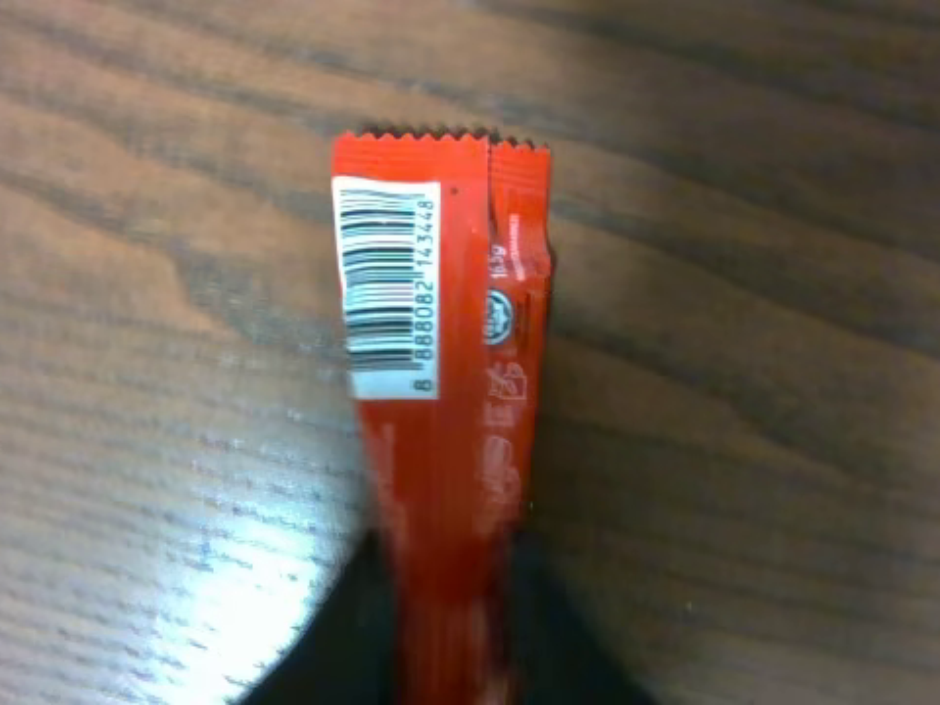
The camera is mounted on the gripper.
I want to know how far the red stick packet at (437, 196) is from the camera.
Answer: around 9.6 centimetres
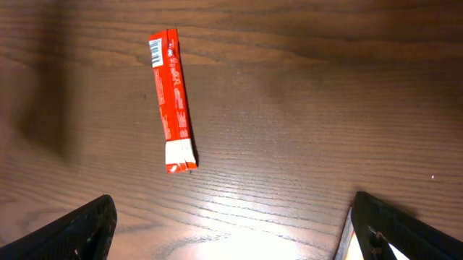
I want to know how far the red stick packet at (181, 162) is from the camera.
Answer: around 25.3 centimetres
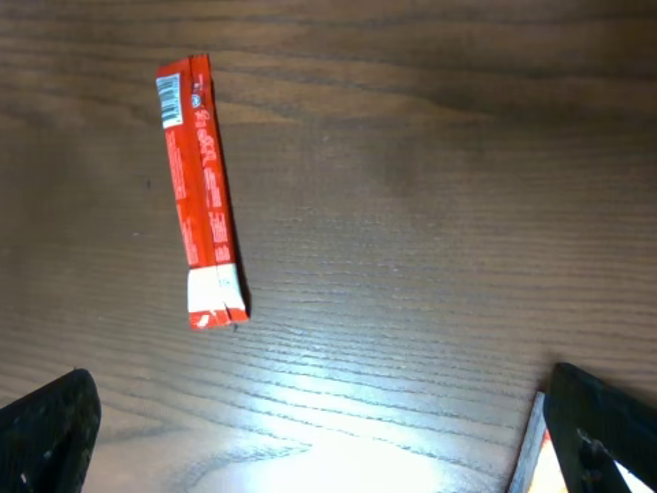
I want to know how far the red stick packet at (215, 301) is from the camera.
Answer: around 25.3 centimetres
